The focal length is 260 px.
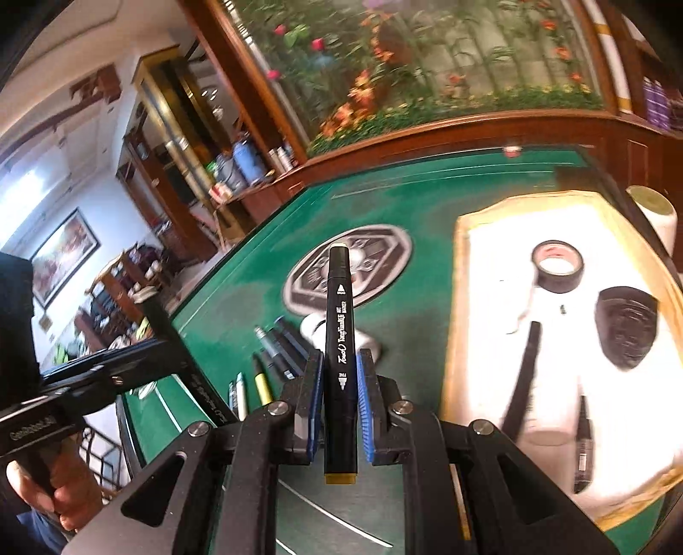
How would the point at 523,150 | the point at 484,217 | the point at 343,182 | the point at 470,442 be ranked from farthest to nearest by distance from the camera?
the point at 343,182 > the point at 523,150 > the point at 484,217 > the point at 470,442

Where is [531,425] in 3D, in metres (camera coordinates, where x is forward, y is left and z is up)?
(0.117, -0.123, -0.088)

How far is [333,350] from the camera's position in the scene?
12.1cm

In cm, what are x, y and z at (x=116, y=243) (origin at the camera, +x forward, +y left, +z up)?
(326.2, 386.7, 75.2)

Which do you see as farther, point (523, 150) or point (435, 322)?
point (523, 150)

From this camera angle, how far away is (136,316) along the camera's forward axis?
4.823 feet

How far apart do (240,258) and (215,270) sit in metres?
0.084

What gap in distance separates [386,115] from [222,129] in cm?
168.2

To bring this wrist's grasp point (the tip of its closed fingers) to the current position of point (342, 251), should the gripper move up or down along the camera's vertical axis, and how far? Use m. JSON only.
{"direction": "up", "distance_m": 0.060}

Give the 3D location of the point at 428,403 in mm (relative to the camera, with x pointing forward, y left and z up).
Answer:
(172, -65, -85)

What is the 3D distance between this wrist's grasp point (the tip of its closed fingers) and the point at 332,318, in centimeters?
2.2

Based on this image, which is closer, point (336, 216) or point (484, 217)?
point (484, 217)

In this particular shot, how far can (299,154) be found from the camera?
1.525m

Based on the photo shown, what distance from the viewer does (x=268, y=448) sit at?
0.198 ft

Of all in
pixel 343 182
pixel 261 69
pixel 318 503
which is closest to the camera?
pixel 318 503

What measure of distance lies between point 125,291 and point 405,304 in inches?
77.58

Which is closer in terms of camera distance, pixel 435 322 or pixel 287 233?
pixel 435 322

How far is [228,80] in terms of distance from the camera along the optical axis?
48.45 inches

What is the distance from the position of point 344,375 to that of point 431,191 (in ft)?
1.352

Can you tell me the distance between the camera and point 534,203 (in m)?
0.220

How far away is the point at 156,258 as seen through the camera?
10.272 feet

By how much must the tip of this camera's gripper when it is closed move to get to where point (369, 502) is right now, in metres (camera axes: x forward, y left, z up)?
(0.001, -0.019, -0.107)

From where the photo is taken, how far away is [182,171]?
2.108 metres

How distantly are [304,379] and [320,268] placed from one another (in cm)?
30.0

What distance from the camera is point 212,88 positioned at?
3305 mm

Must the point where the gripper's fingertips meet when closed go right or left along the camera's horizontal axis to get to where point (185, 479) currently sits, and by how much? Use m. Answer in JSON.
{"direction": "left", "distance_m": 0.039}

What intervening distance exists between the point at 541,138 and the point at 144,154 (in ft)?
14.746
